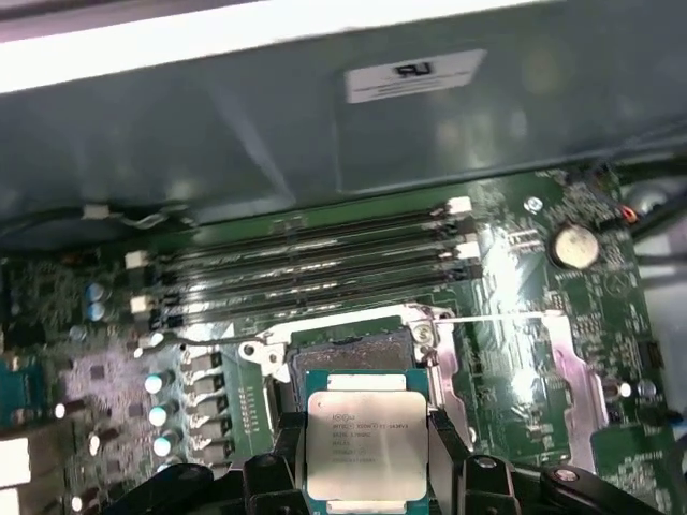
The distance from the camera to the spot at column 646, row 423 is 19.7 centimetres.
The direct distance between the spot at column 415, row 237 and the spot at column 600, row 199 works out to 9.2 centimetres.
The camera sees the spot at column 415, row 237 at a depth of 20.2 centimetres.
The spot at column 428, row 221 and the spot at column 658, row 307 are 12.8 centimetres apart.
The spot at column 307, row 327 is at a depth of 20.2 centimetres.
